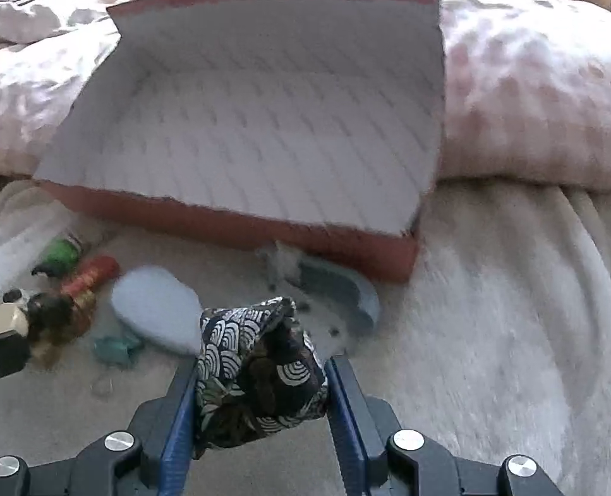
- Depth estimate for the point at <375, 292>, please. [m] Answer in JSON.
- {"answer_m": 0.194}
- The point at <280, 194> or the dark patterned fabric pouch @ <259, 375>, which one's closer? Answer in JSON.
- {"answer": "dark patterned fabric pouch @ <259, 375>"}
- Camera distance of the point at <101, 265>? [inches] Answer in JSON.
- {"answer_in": 8.9}
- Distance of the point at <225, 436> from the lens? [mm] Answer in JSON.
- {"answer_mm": 92}
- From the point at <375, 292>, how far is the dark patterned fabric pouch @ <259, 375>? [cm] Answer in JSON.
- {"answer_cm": 11.1}
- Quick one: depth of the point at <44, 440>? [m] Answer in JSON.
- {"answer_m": 0.144}
